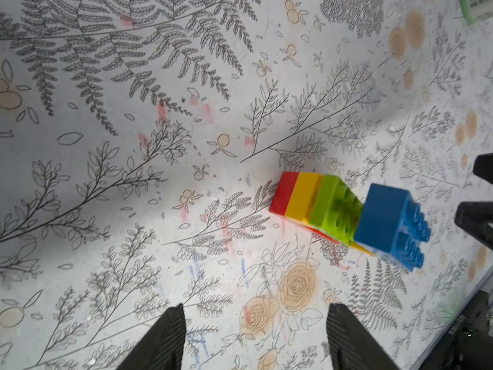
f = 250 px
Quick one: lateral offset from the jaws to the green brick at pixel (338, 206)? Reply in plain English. Should be 5.2 centimeters to the right.
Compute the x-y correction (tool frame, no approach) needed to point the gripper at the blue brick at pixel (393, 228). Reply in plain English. Roughly 6.9 centimeters to the right and 1.0 centimeters up.
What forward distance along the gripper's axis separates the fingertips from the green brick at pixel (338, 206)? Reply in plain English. Around 6.5 centimeters forward.
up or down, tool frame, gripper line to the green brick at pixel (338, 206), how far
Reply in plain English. Just 0.2 centimeters up.
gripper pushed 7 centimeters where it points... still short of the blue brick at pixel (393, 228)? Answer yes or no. no
